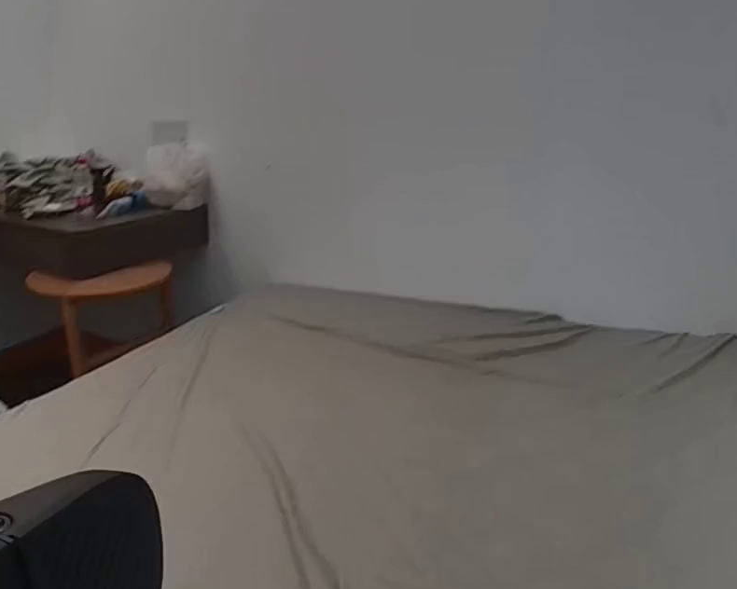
<question>Camera-to-pixel 213,279 range?</question>
<answer>190 centimetres.</answer>
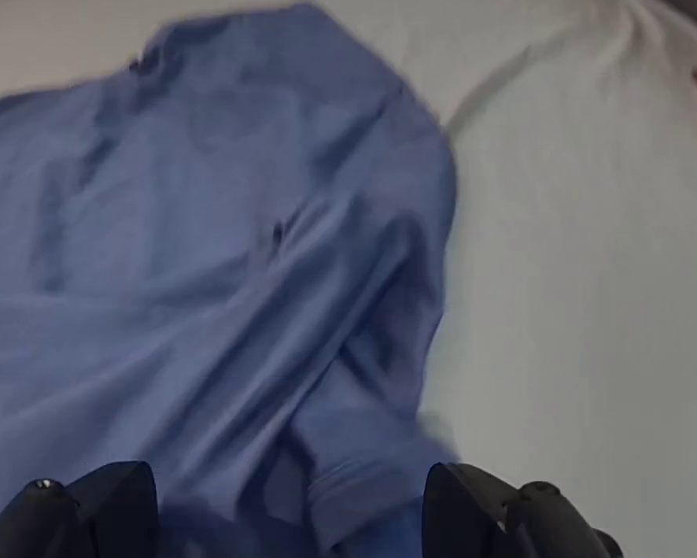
<question>Camera-to-pixel 611,513 range?</question>
<answer>14 centimetres.</answer>
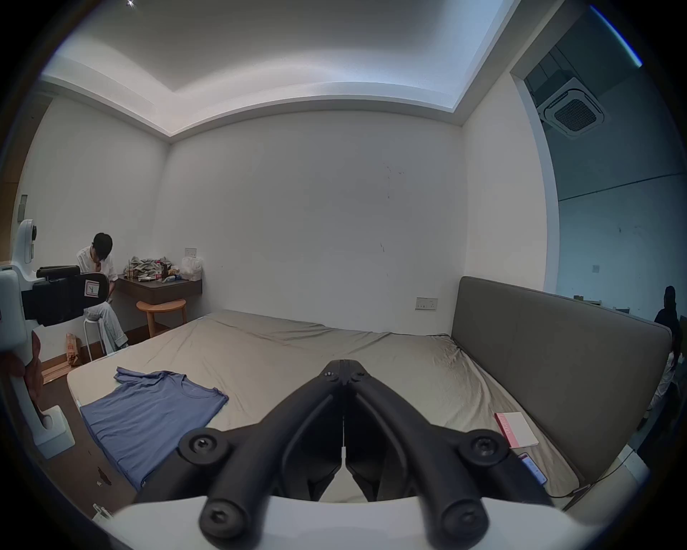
<question>Camera-to-pixel 471,310 range?</question>
<answer>118 centimetres.</answer>
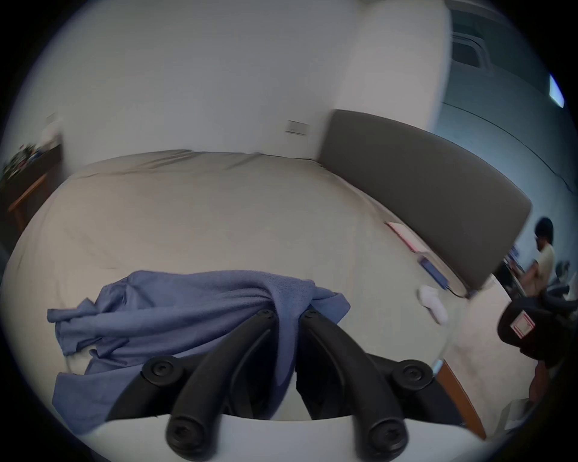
<question>Camera-to-pixel 175,239 range?</question>
<answer>36 centimetres.</answer>
